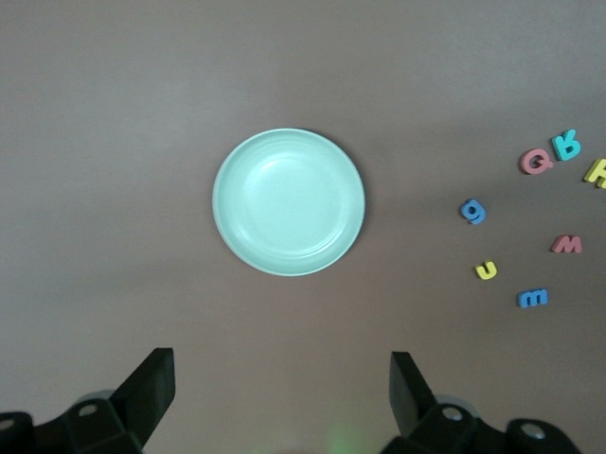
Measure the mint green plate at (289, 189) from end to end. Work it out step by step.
Real size ~ 19.9 cm
Endpoints: (213, 202), (364, 202)
Size in pixels = 364 - 213 = 151 px
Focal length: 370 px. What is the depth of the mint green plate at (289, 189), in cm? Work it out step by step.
Depth = focal length * real size / size in pixels = 370 * 19.9 / 151 = 48.8 cm
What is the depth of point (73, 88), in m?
0.480
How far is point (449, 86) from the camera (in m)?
0.460
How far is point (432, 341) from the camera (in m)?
0.563
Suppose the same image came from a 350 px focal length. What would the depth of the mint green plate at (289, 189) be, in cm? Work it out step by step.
Depth = focal length * real size / size in pixels = 350 * 19.9 / 151 = 46.1 cm
